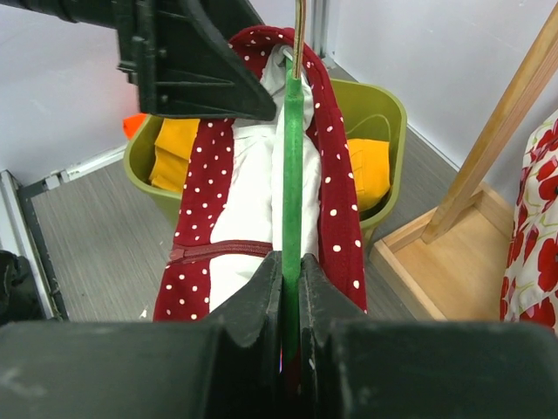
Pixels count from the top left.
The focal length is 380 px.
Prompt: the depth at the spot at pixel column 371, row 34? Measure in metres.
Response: 0.75m from the camera.

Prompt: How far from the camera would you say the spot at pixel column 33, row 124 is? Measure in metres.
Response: It's 0.71m away.

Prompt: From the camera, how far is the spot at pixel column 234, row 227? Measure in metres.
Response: It's roughly 0.23m from the lens.

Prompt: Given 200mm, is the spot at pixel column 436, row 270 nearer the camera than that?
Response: no

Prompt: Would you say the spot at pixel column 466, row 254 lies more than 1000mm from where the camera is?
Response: no

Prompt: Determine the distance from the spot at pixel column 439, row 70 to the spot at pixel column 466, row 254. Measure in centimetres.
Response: About 32cm, straight-line.

